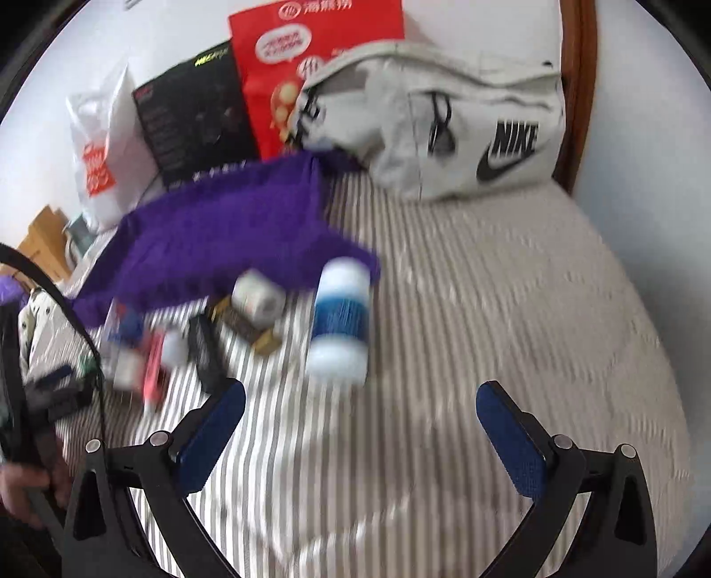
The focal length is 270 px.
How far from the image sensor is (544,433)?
65mm

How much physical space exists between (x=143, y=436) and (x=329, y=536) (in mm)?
157

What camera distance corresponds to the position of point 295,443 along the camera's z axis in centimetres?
14.4

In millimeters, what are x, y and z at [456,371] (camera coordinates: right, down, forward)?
(62, 44, 166)

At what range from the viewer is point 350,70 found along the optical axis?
0.20m

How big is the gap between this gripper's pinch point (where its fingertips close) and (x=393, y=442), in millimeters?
48

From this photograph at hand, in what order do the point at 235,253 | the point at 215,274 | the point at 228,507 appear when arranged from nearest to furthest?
the point at 228,507
the point at 215,274
the point at 235,253

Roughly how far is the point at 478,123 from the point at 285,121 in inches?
10.03

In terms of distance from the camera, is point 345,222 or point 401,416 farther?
point 345,222

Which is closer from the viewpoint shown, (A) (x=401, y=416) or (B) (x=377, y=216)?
(A) (x=401, y=416)

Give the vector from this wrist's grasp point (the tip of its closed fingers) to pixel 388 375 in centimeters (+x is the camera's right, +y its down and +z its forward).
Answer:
(1.6, 0.9, 3.9)

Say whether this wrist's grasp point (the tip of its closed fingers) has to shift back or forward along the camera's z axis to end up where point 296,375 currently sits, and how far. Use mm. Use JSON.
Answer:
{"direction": "forward", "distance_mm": 44}

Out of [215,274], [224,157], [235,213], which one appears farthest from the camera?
[224,157]

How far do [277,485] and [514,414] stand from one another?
0.13 m

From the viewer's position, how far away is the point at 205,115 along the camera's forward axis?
0.983 feet

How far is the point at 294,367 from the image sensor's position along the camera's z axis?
0.18 metres

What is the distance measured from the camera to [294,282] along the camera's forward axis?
0.21 meters

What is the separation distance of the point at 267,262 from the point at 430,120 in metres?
0.20

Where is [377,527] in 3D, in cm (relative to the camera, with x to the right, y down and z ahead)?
(0.9, 12.0, 11.0)

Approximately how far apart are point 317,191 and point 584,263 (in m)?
0.29

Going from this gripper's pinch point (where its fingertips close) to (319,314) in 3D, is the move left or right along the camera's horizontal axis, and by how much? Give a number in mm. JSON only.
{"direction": "left", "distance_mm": 26}

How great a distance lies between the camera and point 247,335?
0.606 feet

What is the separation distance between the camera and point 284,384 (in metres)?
0.17

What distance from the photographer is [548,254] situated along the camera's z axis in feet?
0.74

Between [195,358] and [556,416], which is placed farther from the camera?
[195,358]

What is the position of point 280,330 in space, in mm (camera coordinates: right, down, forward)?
(-60, 20, 196)

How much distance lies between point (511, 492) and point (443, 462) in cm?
4.9
